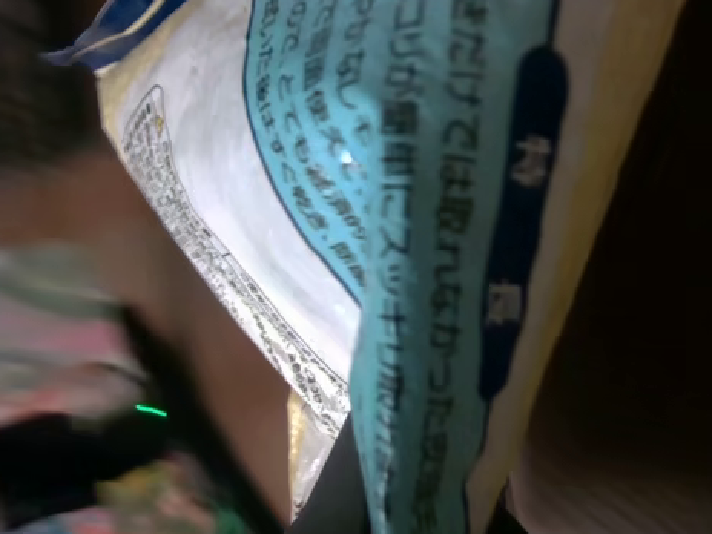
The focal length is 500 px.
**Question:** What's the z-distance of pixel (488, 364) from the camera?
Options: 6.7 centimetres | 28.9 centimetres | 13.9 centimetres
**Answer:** 6.7 centimetres

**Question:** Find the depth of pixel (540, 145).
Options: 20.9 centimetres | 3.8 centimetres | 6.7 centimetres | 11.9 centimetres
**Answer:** 6.7 centimetres

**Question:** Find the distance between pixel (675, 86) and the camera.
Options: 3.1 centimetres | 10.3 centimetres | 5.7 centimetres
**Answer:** 10.3 centimetres

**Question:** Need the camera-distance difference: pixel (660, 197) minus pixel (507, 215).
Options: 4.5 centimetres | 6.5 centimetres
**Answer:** 4.5 centimetres

